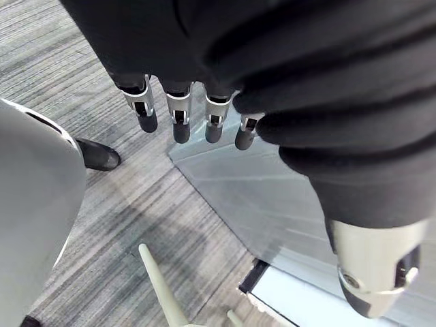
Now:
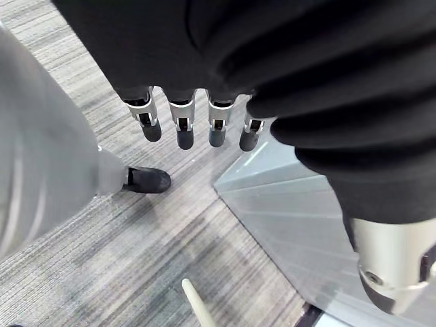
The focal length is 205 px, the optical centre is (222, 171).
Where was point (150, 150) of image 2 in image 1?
[97, 115]
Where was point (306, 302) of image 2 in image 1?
[256, 258]
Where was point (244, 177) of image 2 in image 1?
[195, 144]
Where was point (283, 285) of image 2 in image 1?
[235, 245]
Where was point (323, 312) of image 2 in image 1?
[269, 265]
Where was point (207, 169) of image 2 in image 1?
[162, 138]
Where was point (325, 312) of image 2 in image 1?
[271, 265]
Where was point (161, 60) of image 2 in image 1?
on the gripper
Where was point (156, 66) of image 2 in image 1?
on the gripper
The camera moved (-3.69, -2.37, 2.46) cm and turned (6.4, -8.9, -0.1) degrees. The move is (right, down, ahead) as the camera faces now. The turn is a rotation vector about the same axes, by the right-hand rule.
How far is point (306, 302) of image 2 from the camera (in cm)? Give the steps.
Same point in image 1: (256, 258)
Lens distortion: small
Corrected for the turn = (256, 258) rotated by (-6.4, 8.9, 0.1) degrees = (293, 291)
Parallax in x = 293 - 306 = -13 px
Pixels from centre = 293 - 222 = 71 px
Depth = (focal length * move right - pixels from centre * move ahead) / parallax = (205 * (-3.69) - 71 * 2.46) / (-13) = (-756.45 - 174.66) / (-13) = -931.11 / (-13) = 71.6 cm
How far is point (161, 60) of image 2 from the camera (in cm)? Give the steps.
Same point in image 1: it moves with the camera, so can't triangulate
Depth: about 6.7 cm
